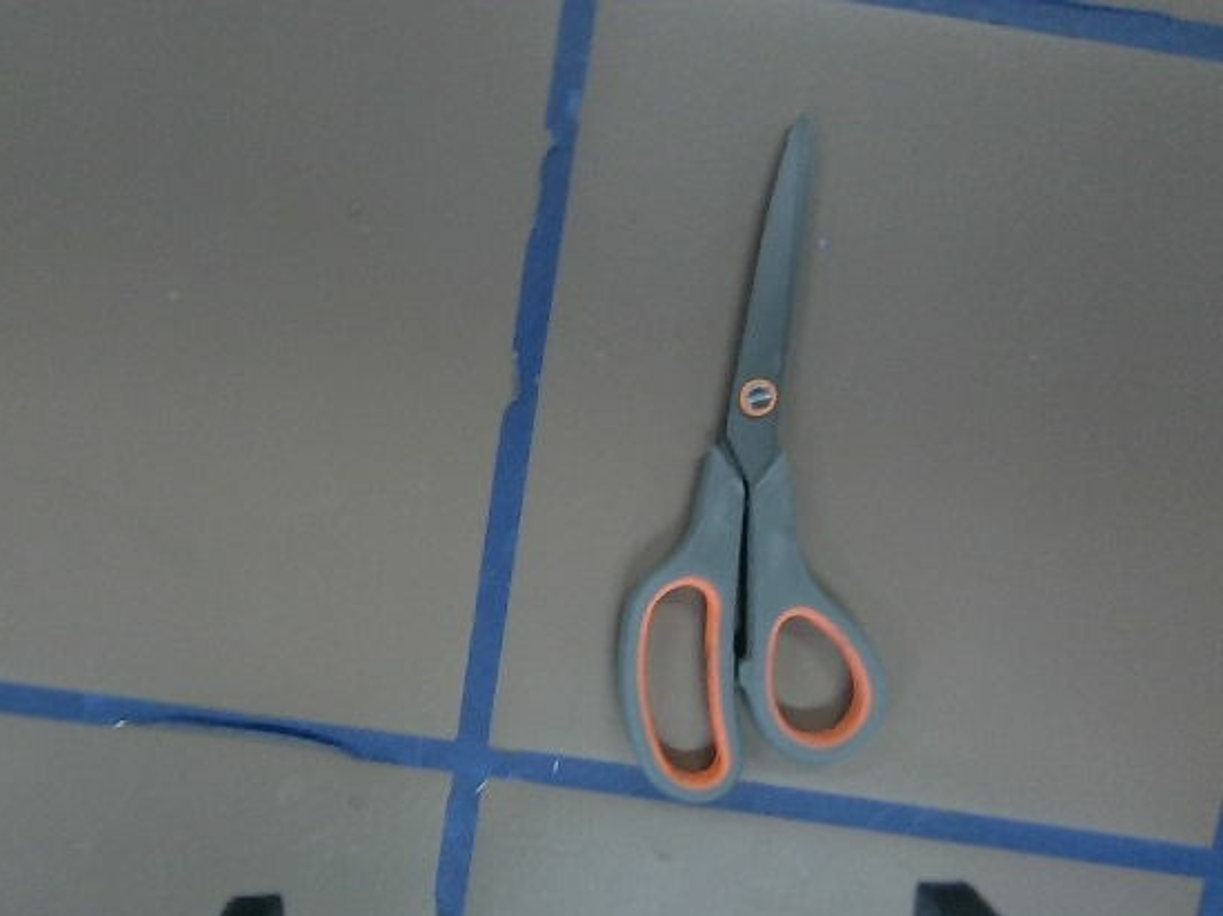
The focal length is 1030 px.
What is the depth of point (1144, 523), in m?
0.310
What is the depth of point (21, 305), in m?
0.303
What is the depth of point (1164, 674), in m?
0.316
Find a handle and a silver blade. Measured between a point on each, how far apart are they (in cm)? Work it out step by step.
Handle: at (701, 568), depth ≈ 30.5 cm
Silver blade: at (750, 439), depth ≈ 30.0 cm
Gap across the image ≈ 4.0 cm
Depth gap = 30.5 - 30.0 = 0.5 cm
Total distance = sqrt(gap across the image^2 + depth gap^2) = sqrt(4.0^2 + 0.5^2) = 4.0 cm
